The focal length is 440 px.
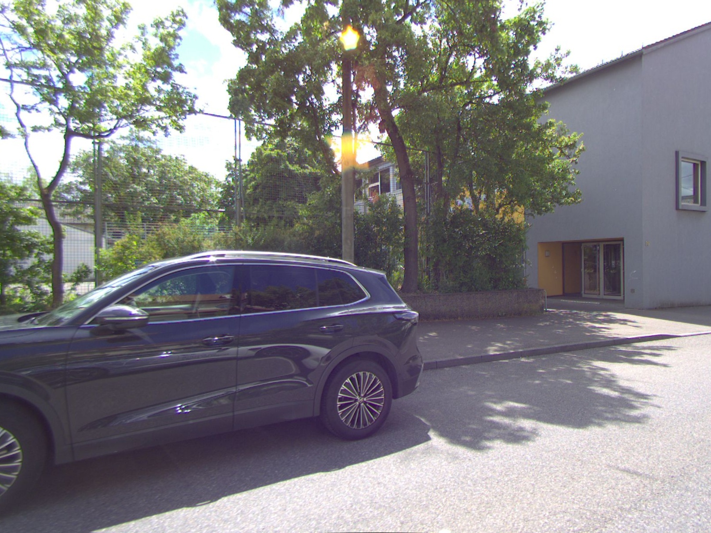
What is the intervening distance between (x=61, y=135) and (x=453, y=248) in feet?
32.0

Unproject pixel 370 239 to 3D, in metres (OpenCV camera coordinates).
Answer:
(0.41, -0.68, 11.56)

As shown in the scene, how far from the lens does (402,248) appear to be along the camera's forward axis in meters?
12.4

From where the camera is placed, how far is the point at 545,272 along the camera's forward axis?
70.9 ft

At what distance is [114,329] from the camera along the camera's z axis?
2.97 m

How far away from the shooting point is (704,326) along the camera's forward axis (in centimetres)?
1190

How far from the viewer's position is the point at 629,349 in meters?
8.41

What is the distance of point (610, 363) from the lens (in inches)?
281

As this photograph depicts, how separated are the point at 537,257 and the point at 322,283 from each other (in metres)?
18.9

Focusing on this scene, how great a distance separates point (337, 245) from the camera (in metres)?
11.1

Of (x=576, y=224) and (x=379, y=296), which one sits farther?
(x=576, y=224)

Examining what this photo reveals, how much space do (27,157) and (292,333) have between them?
742 cm

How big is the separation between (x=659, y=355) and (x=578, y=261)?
14504 mm

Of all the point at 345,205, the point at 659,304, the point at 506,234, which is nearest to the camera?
the point at 345,205

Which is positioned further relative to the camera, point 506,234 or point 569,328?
point 506,234

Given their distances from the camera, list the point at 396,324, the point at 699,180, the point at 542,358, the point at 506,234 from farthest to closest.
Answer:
the point at 699,180, the point at 506,234, the point at 542,358, the point at 396,324

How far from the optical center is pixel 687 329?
11154mm

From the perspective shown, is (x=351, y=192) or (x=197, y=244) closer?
(x=197, y=244)

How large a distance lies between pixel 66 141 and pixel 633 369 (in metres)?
10.6

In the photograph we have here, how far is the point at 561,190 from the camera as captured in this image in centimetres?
1585

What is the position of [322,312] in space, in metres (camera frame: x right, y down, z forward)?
(-0.29, 0.39, 3.88)

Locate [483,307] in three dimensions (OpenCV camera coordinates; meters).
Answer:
(3.83, 1.17, 12.95)

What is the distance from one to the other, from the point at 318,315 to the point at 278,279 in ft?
4.72
